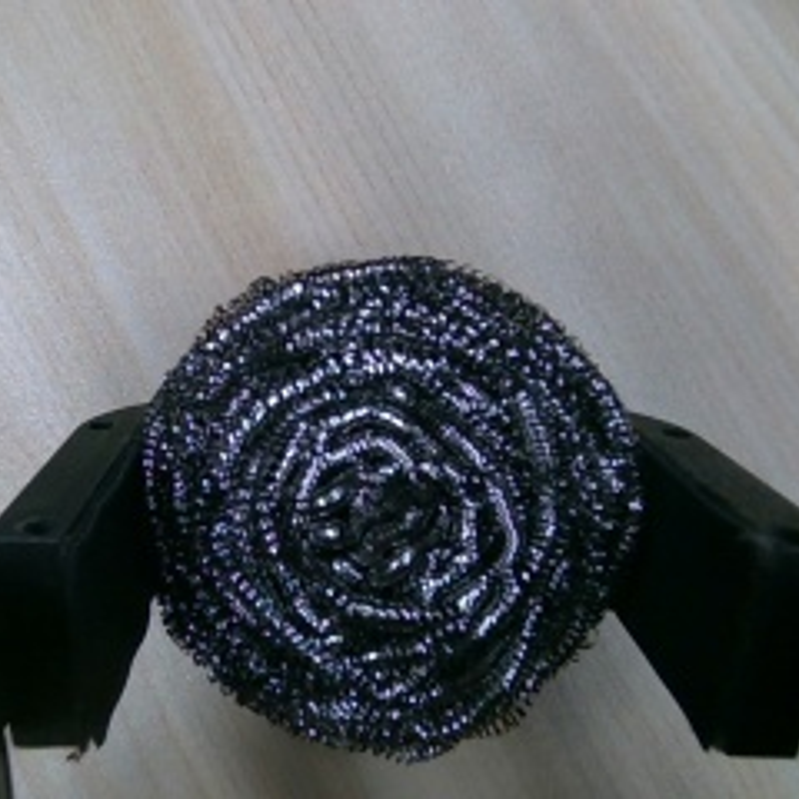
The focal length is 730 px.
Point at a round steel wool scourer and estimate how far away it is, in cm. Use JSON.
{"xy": [391, 474], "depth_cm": 7.6}
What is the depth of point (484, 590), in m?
0.076
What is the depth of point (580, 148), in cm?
11.8
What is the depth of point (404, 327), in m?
0.076
